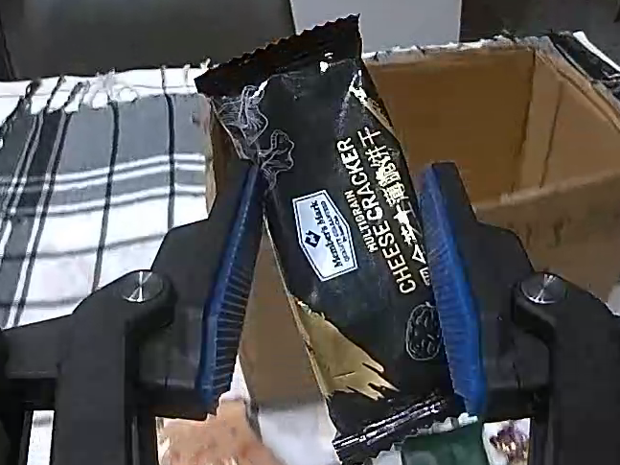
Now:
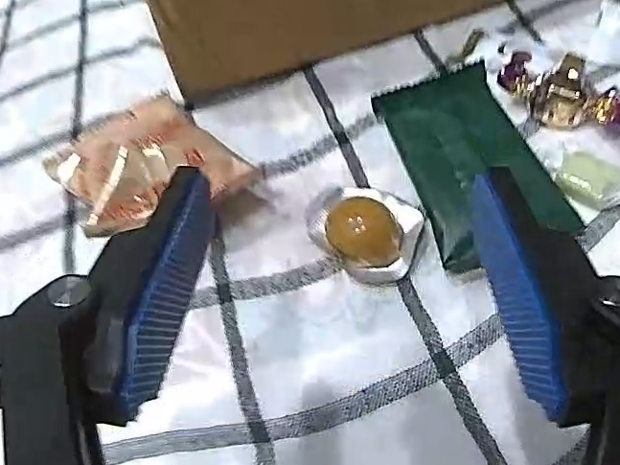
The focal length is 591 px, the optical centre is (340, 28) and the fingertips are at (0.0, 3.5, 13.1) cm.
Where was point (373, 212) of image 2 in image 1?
out of view
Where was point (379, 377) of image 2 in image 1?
out of view
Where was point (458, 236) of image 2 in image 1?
out of view
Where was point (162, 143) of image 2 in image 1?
[239, 460]
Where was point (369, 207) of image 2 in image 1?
out of view
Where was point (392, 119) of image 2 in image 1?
[407, 457]
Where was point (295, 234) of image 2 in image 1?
out of view
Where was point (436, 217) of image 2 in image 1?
out of view
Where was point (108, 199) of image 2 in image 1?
out of view
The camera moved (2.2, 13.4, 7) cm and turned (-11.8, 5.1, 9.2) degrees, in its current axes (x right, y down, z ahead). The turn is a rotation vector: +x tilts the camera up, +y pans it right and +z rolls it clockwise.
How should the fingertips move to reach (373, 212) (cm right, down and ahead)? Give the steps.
Same point in image 1: out of view, so can't triangulate
Estimated depth ~ 19.7 cm
Right of the camera ~ 1.1 cm
Down from the camera ~ 6.3 cm
From the fingertips = (right, down, depth) - fingertips = (1.1, 6.3, 19.7) - (0.0, 3.5, 13.1) = (1.1, 2.8, 6.6) cm
Would closing now pinch that exact spot? no
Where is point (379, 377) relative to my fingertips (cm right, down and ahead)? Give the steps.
Same point in image 1: out of view, so can't triangulate
Estimated depth ~ 16.1 cm
Right of the camera ~ 1.2 cm
Down from the camera ~ 10.9 cm
From the fingertips = (right, down, depth) - fingertips = (1.2, 10.9, 16.1) - (0.0, 3.5, 13.1) = (1.2, 7.4, 3.0) cm
Would closing now pinch that exact spot? no
